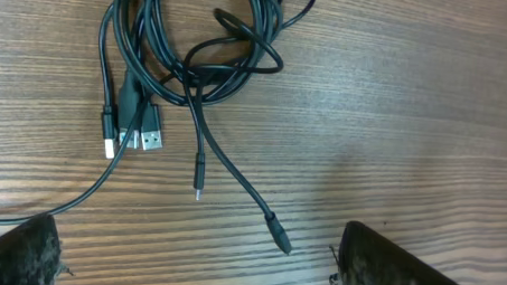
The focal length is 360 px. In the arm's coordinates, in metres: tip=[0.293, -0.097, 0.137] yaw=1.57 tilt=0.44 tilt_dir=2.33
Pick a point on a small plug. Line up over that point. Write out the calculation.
Small plug: at (150, 129)
Going straight down, the gripper lands at: (131, 129)
Gap right in the image: about 0.013 m
Gap up in the image: about -0.002 m
Image right, in the arm's axes = (cos(yaw), sin(yaw)) = (cos(1.57), sin(1.57)) = (0.001, 1.000)
Image up, in the arm's axes = (-sin(yaw), cos(yaw)) = (-1.000, 0.001)
Move = gap right * image right + gap up * image up = 0.013 * (0.001, 1.000) + (-0.002) * (-1.000, 0.001) = (0.002, 0.013) m
New position = tip + move = (0.293, -0.097) + (0.002, 0.013) = (0.295, -0.084) m
Length of the move = sqrt(0.002^2 + 0.013^2) = 0.013 m
Lined up before the move (within 0.02 m)? 0.013 < 0.02, so yes
